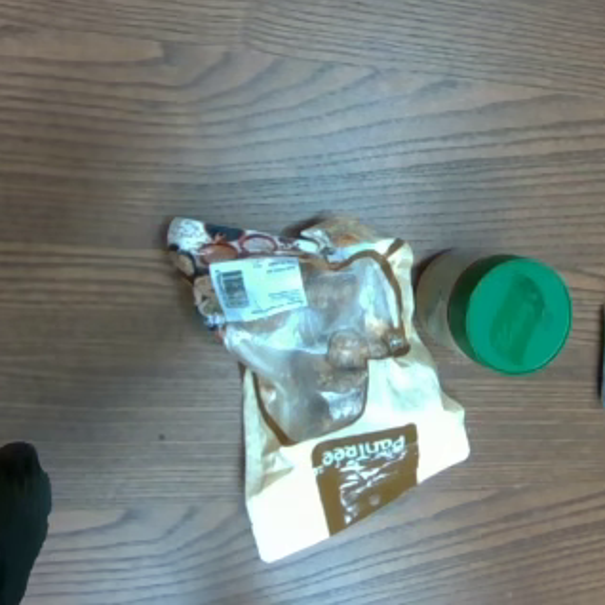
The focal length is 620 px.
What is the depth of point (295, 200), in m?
0.39
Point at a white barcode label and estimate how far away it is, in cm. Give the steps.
Location: (255, 282)
Edges: (218, 294), (302, 278)
Size in the image = sqrt((302 - 218)^2 + (294 - 278)^2) = 86 px
Actual size: about 4.8 cm
Distance = focal length * actual size / size in the image = 620 * 4.8 / 86 = 34.6 cm
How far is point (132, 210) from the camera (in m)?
0.37
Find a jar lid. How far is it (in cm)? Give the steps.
Location: (508, 301)
Edges: (449, 314), (571, 314)
Size in the image = 571 - 449 = 122 px
Actual size: about 6.9 cm
Distance = focal length * actual size / size in the image = 620 * 6.9 / 122 = 35.1 cm
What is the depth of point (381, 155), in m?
0.40
